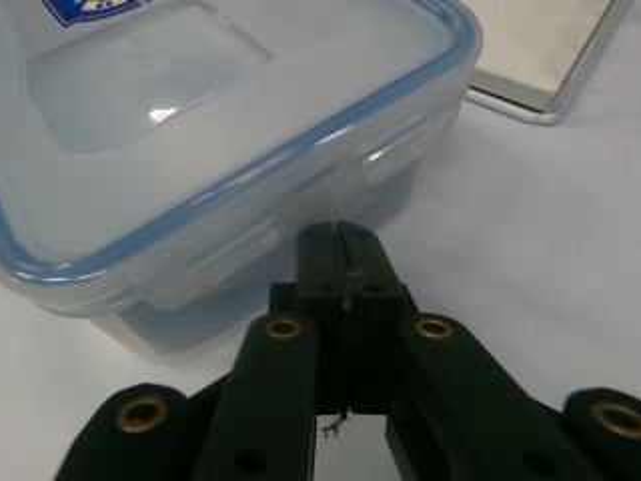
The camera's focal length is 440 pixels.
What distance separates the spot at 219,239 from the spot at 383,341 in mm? 37 millimetres.
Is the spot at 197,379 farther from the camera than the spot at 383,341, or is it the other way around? The spot at 197,379.
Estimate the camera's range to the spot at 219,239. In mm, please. 86 millimetres.
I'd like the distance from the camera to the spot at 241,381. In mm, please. 60 millimetres.
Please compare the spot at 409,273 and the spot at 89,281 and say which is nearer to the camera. The spot at 89,281.
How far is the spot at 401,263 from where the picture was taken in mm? 151 millimetres.
